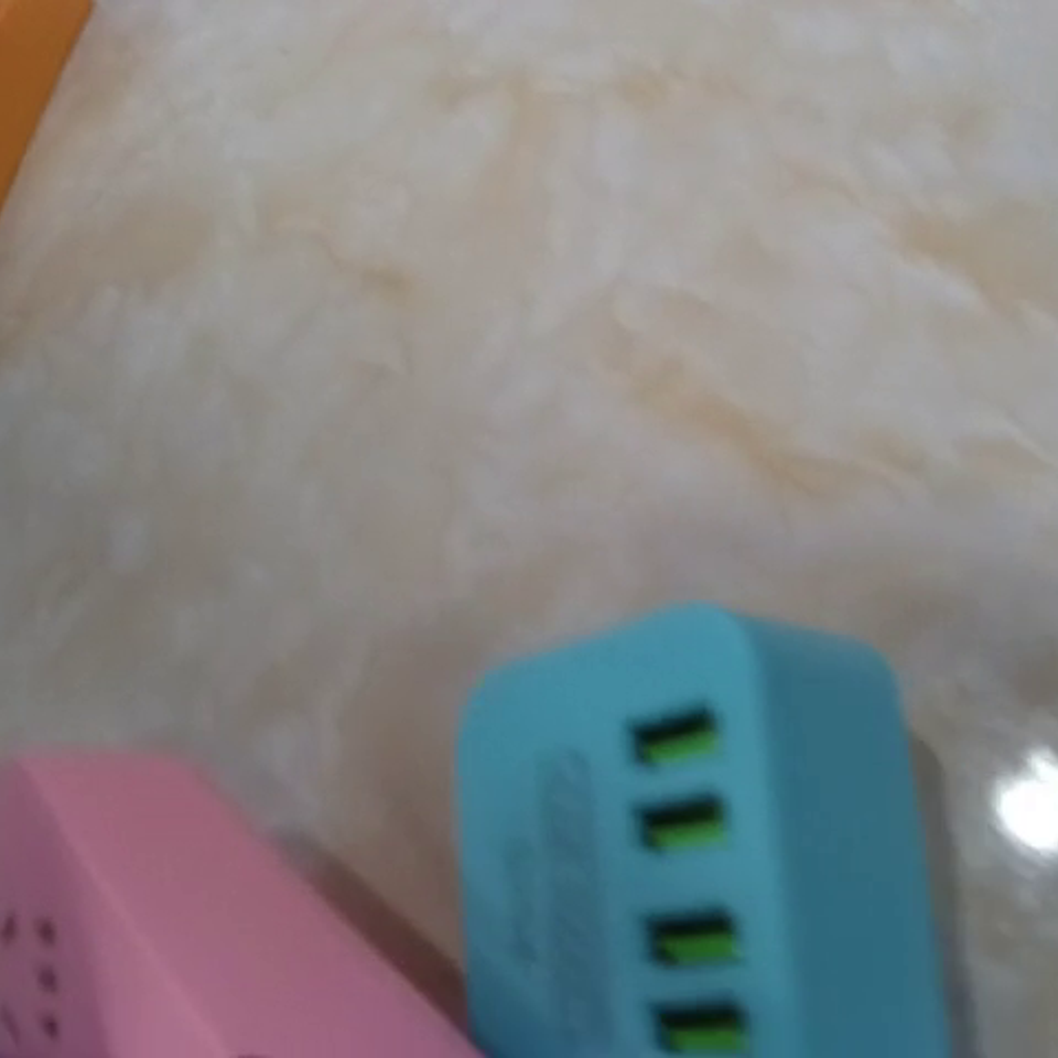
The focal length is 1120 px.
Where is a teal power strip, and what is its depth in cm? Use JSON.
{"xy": [688, 825], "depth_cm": 11.6}
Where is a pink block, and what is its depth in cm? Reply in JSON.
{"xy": [159, 935], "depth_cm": 11.8}
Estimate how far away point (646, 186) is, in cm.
23.0
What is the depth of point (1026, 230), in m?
0.193
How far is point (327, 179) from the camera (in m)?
0.272
